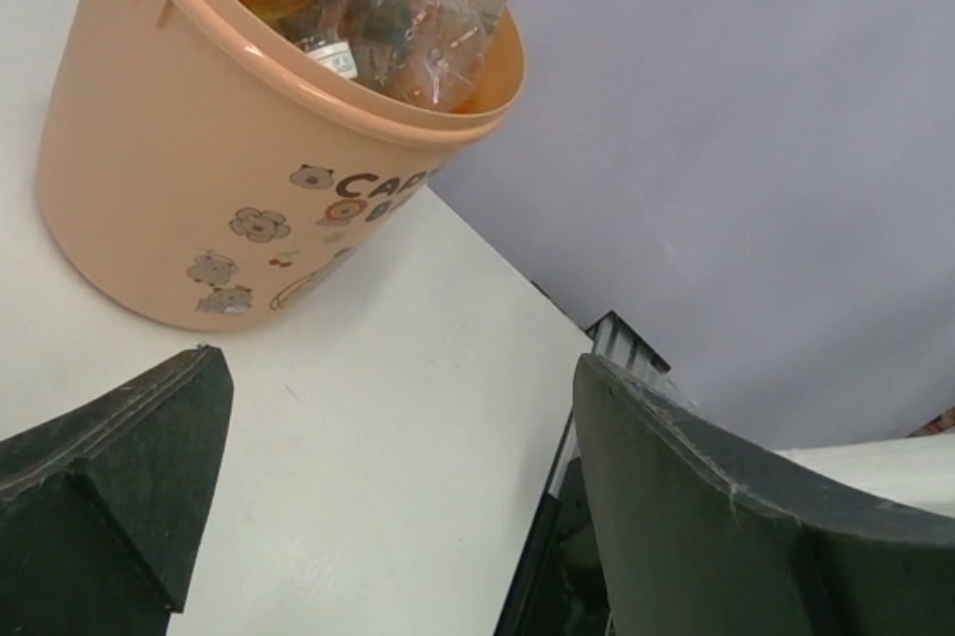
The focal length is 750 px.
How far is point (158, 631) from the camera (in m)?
0.115
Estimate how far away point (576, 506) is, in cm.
60.4
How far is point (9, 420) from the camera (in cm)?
40.0
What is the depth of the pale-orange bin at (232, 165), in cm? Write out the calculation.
Physical span ≈ 19.5 cm
Opposite edges: (66, 51), (405, 200)
Span in pixels = √((405 − 66)² + (200 − 51)²) = 370 px
Distance from the camera = focal length × physical span / span in pixels = 750 × 19.5 / 370 = 39.5 cm
